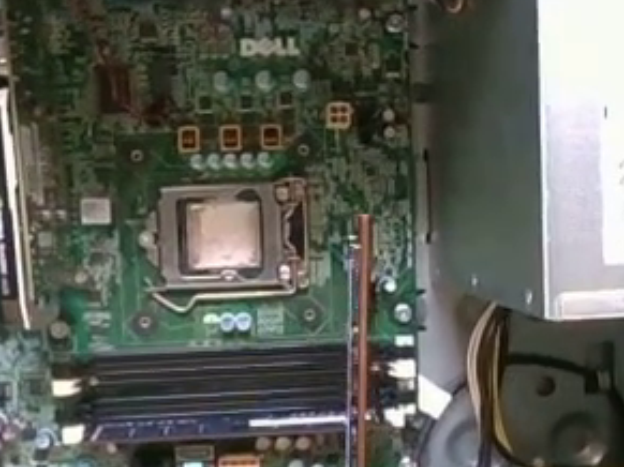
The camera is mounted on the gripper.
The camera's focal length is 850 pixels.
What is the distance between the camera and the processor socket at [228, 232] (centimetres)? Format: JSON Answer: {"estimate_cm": 38.2}
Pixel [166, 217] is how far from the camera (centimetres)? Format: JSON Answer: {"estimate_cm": 38.0}
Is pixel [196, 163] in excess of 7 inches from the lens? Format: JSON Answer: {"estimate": true}
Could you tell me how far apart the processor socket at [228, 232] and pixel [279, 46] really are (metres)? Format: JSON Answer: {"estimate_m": 0.087}
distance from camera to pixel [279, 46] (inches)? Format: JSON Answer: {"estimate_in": 15.3}
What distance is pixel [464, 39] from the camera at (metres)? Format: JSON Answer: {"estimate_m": 0.332}
